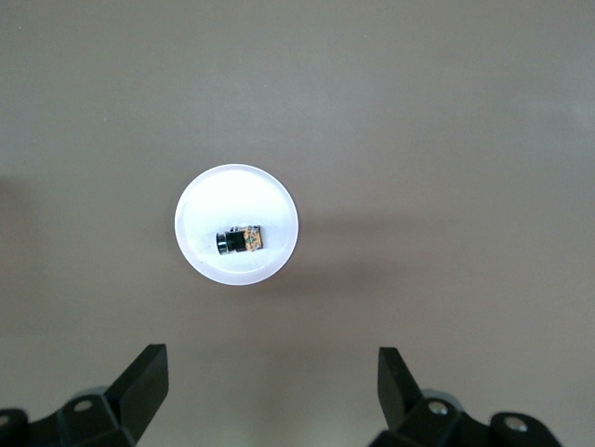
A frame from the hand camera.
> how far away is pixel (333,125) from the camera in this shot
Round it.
Approx. 54 centimetres.
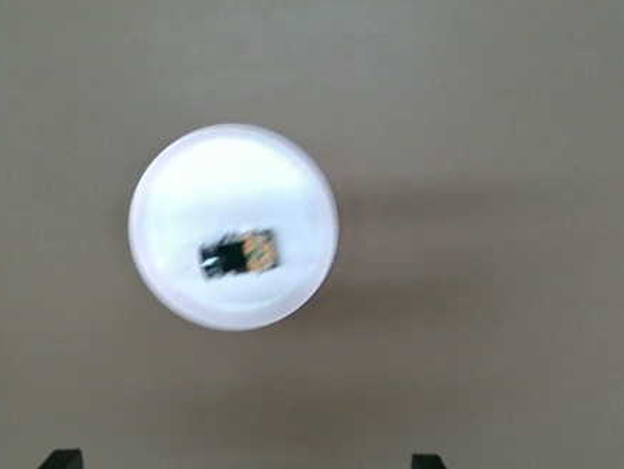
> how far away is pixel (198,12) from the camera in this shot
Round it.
Approx. 48 centimetres.
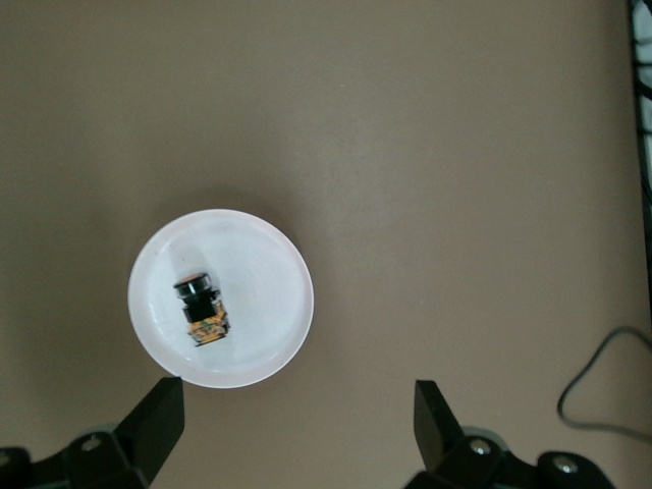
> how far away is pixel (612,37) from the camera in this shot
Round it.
Approx. 40 centimetres.
